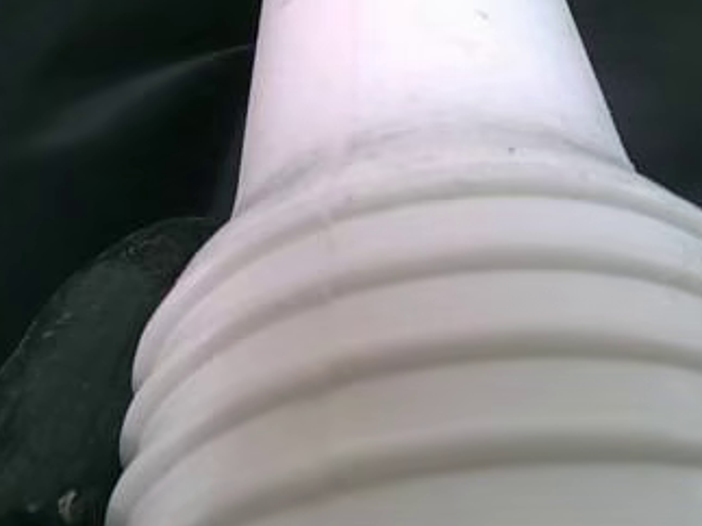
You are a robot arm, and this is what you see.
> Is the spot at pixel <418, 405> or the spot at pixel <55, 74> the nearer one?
The spot at pixel <418, 405>.
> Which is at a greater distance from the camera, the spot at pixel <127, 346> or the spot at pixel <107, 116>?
The spot at pixel <107, 116>.
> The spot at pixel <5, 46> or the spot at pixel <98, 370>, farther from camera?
The spot at pixel <5, 46>.
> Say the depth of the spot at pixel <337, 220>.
2.4 inches.
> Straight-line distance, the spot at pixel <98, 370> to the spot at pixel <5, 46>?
4.2 inches.
